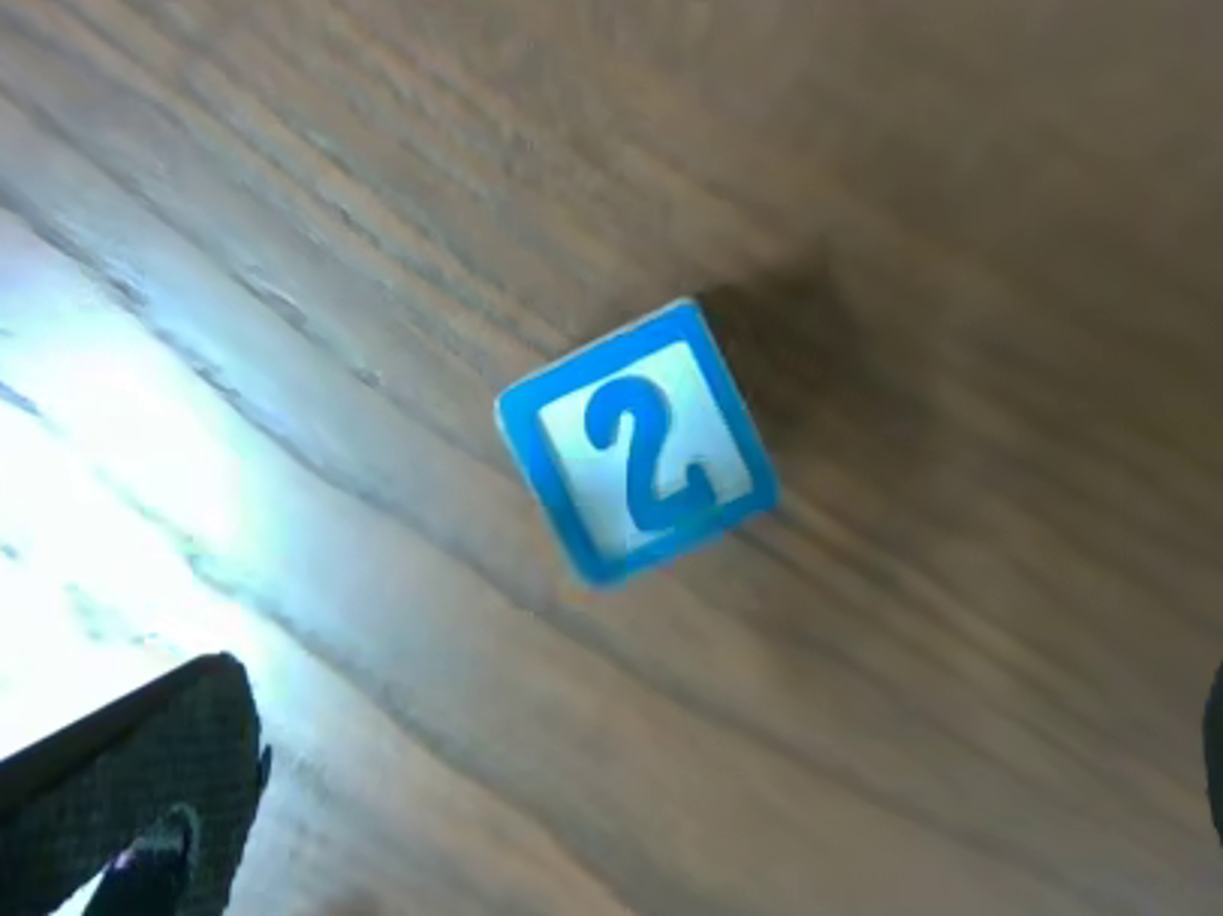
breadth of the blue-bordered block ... 3.0 cm
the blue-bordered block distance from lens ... 12.8 cm
